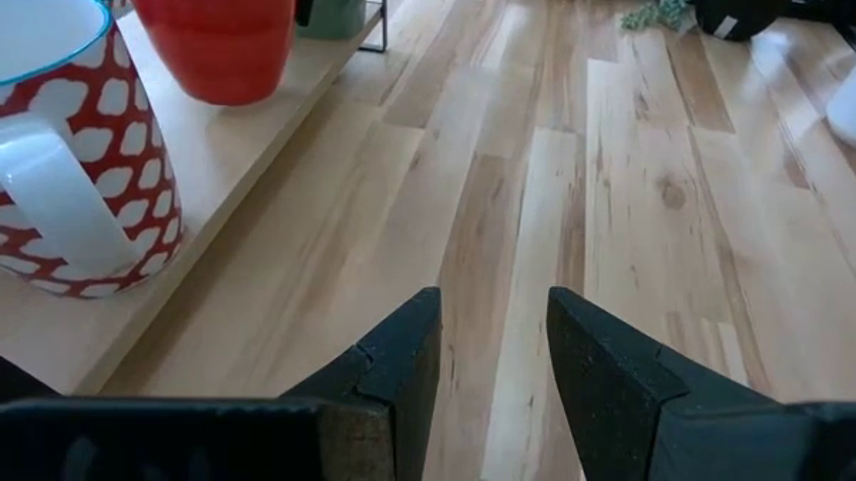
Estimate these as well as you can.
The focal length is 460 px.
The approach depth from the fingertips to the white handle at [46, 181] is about 3 centimetres.
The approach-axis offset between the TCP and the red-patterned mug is 4 centimetres.
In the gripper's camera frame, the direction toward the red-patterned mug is up.
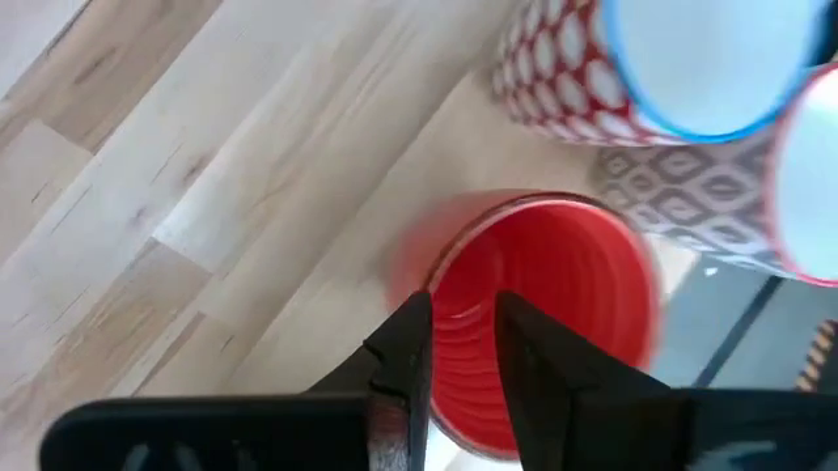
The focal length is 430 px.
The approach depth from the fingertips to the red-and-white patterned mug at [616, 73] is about 4 centimetres.
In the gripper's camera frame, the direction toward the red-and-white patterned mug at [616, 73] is up.
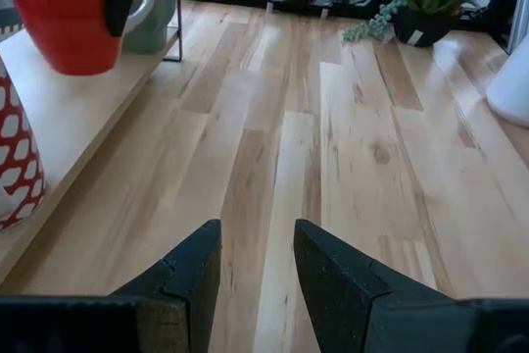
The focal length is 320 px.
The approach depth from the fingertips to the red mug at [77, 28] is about 17 centimetres.
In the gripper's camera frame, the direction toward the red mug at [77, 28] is up.
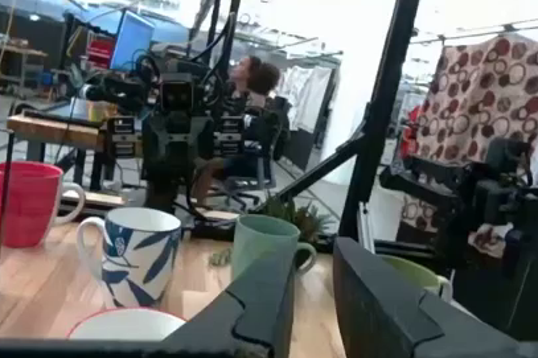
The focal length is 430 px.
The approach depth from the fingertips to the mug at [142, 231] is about 30 centimetres.
